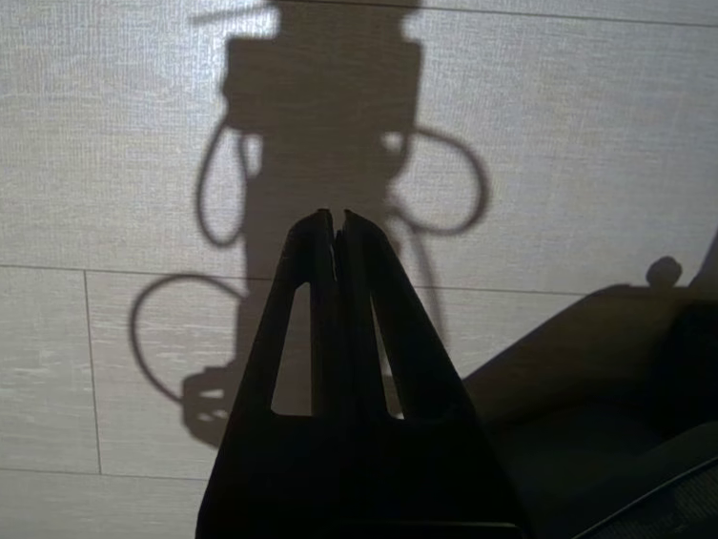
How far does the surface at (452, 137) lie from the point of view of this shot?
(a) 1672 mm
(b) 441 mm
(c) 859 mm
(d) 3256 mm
b
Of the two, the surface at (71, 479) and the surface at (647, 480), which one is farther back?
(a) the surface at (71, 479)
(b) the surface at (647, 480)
a
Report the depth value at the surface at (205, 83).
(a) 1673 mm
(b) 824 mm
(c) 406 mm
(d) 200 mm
c
